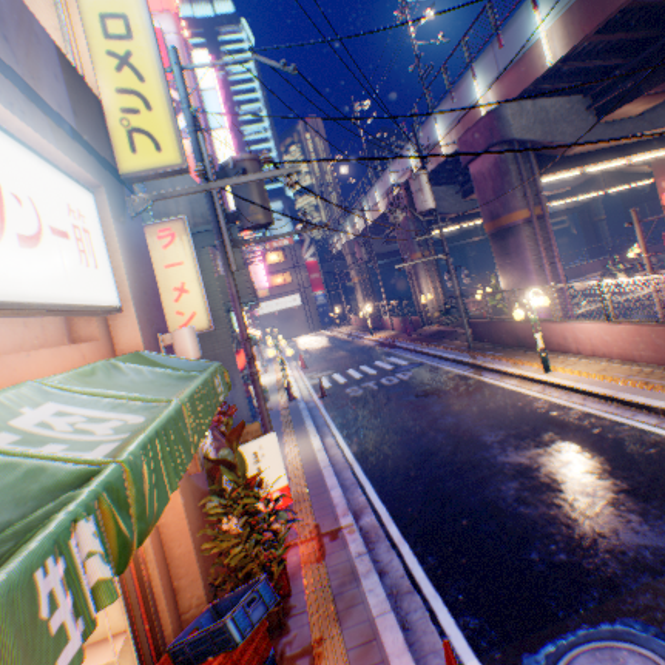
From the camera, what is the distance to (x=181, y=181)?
58.9 ft

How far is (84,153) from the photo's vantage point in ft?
16.2

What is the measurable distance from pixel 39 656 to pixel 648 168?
4321 cm

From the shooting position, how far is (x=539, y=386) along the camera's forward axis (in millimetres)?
13494

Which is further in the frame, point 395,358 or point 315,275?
point 315,275

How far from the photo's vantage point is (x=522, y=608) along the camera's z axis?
5625mm

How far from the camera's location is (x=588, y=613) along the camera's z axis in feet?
17.3

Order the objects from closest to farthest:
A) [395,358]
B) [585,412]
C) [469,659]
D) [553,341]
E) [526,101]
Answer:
[469,659] → [585,412] → [553,341] → [526,101] → [395,358]

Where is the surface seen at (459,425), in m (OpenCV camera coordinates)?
(3.15, 2.21, 12.27)

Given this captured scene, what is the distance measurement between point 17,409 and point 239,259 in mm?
16358

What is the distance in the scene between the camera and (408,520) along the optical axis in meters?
8.31

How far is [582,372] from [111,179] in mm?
12029

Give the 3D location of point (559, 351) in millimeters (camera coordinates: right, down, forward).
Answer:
(7409, 538, 15721)

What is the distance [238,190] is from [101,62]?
189 inches

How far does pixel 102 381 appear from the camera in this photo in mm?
3839

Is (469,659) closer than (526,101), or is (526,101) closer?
(469,659)

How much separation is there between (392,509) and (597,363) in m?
8.10

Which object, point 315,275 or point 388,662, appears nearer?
point 388,662

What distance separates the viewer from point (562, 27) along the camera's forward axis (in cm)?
1423

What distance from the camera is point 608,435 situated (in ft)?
30.2

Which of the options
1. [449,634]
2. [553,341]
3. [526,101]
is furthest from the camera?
[526,101]

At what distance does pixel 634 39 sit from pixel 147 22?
1530 centimetres

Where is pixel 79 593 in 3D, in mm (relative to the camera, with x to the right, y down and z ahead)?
(-628, 643, 1368)
